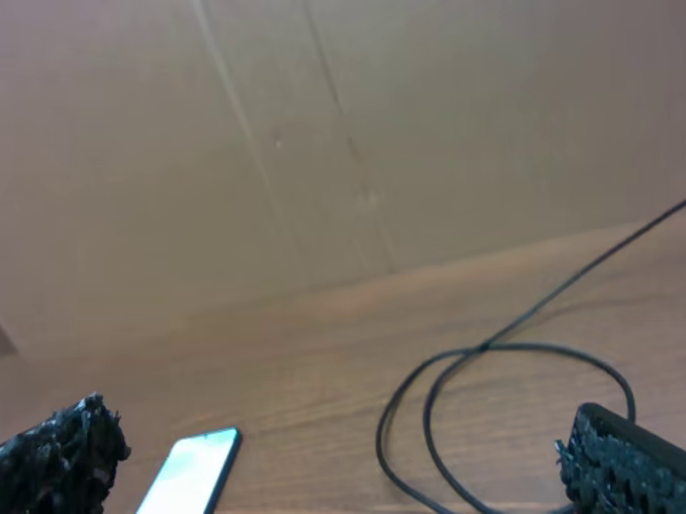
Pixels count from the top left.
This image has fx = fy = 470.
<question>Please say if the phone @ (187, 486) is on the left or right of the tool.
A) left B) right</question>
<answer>A) left</answer>
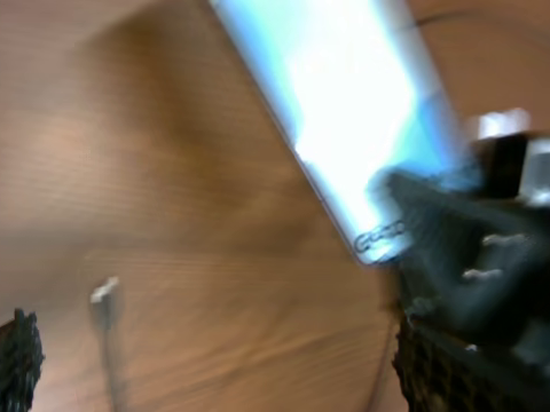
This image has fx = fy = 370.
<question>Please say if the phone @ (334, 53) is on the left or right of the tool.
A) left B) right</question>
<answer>B) right</answer>
